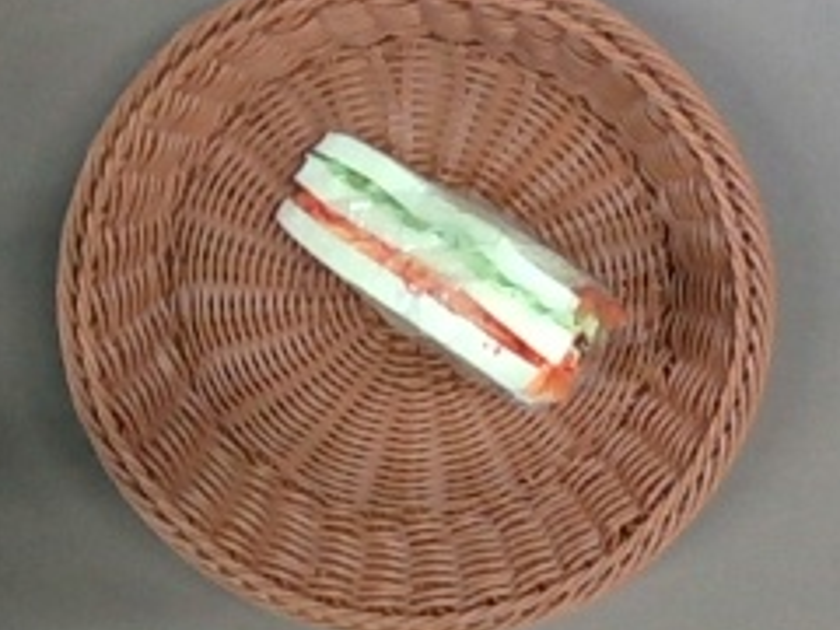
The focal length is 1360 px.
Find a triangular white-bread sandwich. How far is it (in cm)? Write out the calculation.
Pixel: (439, 264)
Opposite edges: (405, 322), (481, 209)
Apparent size = √((481 - 405)² + (322 - 209)²) = 136 px
True size ≈ 5.2 cm
Depth = focal length × true size / apparent size = 1360 × 5.2 / 136 = 52.0 cm
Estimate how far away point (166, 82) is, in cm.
53.4
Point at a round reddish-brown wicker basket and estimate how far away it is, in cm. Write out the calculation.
Pixel: (173, 414)
Opposite edges: (57, 297), (775, 297)
Apparent size = 775 - 57 = 718 px
True size ≈ 29.3 cm
Depth = focal length × true size / apparent size = 1360 × 29.3 / 718 = 55.5 cm
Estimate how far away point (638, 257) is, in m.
0.59
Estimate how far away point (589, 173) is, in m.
0.59
